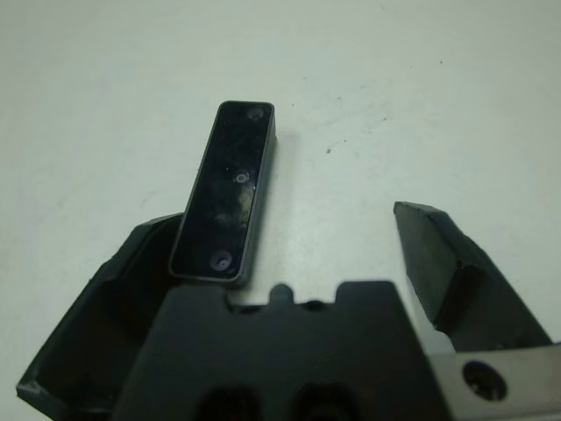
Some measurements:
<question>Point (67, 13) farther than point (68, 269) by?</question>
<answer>10.8 cm</answer>
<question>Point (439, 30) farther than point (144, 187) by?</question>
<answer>5.9 cm</answer>
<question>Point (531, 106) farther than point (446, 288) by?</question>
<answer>7.6 cm</answer>
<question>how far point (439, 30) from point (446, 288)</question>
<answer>21.3 cm</answer>
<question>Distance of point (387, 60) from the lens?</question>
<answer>17.8 cm</answer>
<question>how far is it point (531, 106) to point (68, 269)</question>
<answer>26.8 cm</answer>
